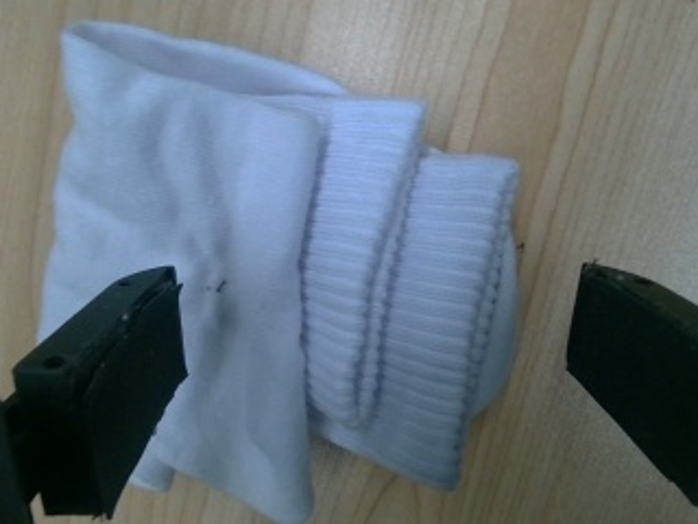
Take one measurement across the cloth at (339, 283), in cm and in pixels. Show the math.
Actual size ≈ 10.8 cm
Endpoints: (49, 260), (515, 298)
Apparent size = √((515 − 49)² + (298 − 260)²) = 468 px
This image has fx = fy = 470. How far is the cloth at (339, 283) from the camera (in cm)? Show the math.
Distance from the camera = focal length × actual size ÷ apparent size = 470 × 10.8 ÷ 468 = 10.8 cm
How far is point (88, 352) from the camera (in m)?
0.063
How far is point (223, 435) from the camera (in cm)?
11.0
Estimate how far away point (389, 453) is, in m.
0.106
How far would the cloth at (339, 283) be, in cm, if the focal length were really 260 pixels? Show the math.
Distance from the camera = focal length × actual size ÷ apparent size = 260 × 10.8 ÷ 468 = 6.0 cm
